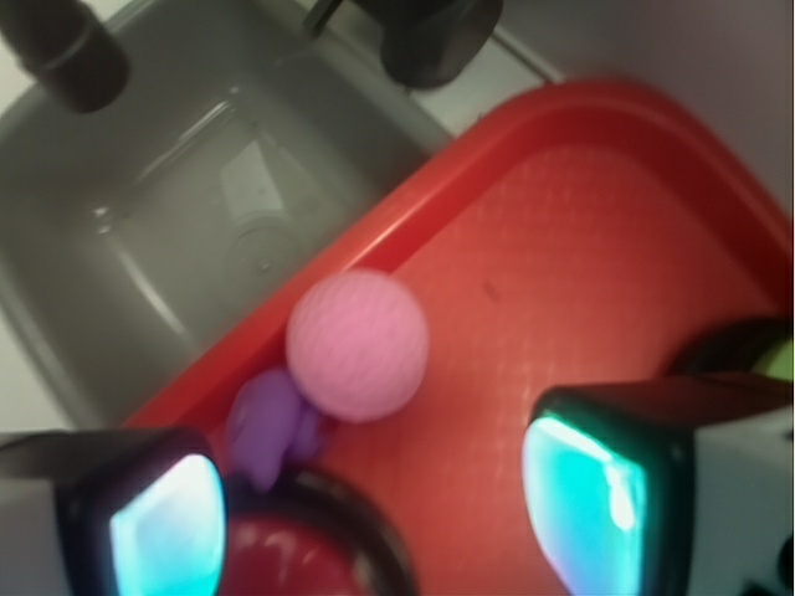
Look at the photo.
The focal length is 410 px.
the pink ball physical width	4 cm
